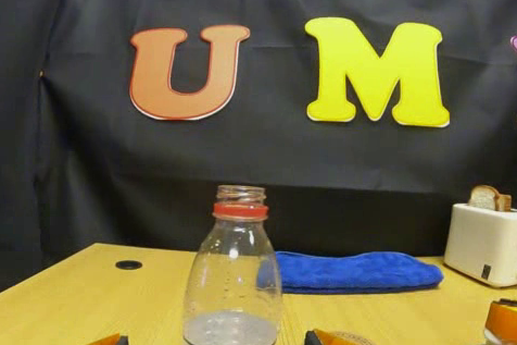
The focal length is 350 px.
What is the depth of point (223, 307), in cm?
16.7
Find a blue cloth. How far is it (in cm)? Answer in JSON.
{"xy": [366, 273], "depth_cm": 53.7}
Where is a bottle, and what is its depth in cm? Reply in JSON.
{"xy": [236, 279], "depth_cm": 16.9}
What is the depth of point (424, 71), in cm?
63.9
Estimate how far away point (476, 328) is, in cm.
34.3
